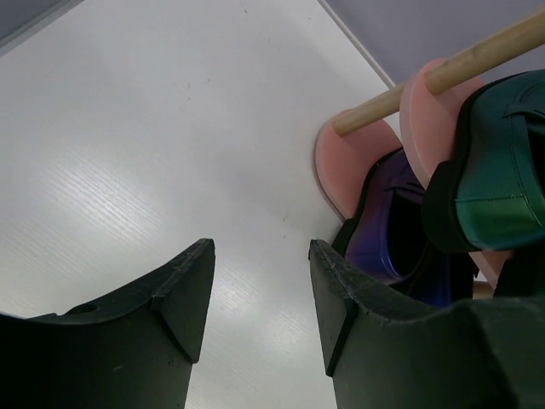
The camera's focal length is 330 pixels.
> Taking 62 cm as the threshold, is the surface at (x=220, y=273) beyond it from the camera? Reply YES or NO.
NO.
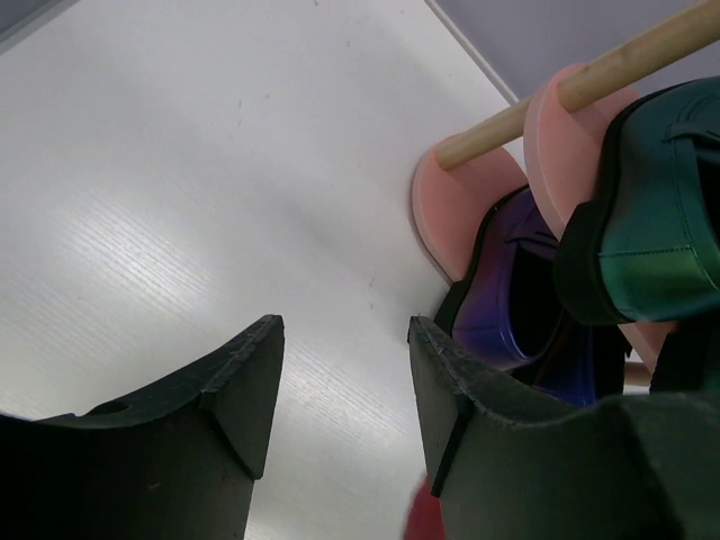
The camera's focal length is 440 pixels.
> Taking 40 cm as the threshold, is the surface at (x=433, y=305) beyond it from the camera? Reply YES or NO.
YES.
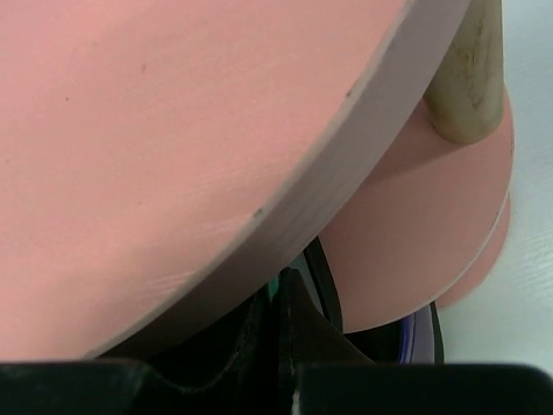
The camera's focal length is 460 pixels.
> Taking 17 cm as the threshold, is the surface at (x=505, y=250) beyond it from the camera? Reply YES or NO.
YES.
